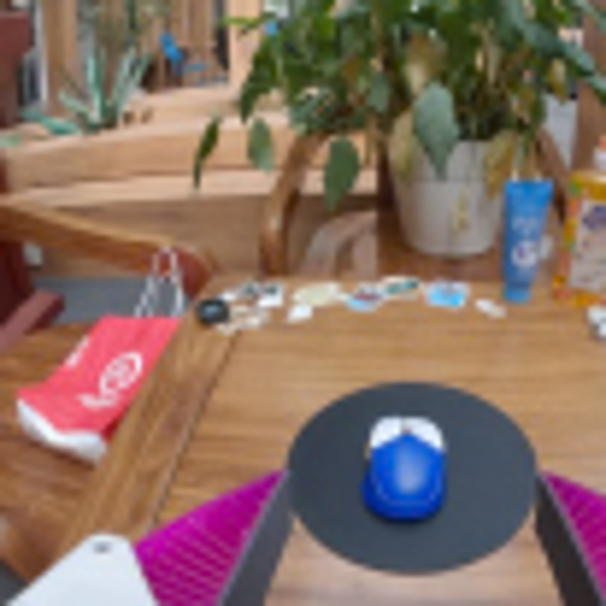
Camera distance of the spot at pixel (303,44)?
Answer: 112.5 cm.
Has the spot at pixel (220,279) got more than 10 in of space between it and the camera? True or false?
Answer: True.
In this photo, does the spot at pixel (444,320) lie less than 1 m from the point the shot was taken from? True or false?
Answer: True.
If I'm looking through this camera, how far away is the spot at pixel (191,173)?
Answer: 221.3 cm.
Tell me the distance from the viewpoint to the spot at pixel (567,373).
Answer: 49.0 cm.
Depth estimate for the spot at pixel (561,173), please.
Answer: 99.6 cm.
